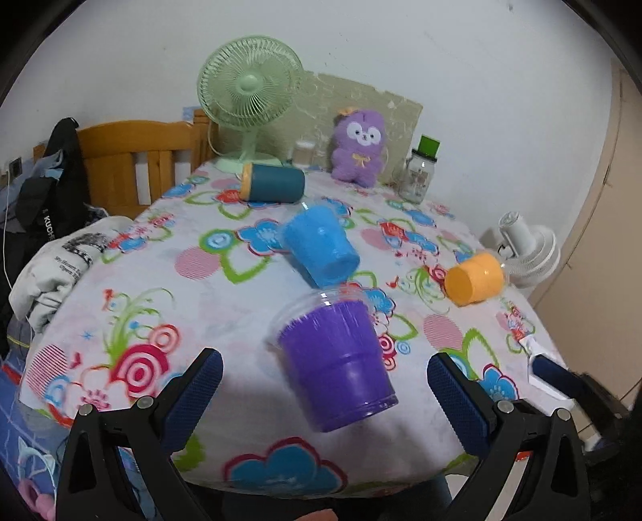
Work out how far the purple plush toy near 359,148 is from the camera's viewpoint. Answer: 21.8 inches
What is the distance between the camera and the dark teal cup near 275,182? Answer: 15.0 inches
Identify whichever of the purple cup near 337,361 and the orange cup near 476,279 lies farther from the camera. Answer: the orange cup
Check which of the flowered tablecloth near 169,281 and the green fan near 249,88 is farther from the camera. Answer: the green fan
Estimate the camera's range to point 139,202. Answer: 25.8 inches
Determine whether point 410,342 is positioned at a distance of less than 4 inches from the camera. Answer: nope
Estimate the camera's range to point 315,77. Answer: 19.6 inches
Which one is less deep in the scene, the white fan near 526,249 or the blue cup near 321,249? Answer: the blue cup
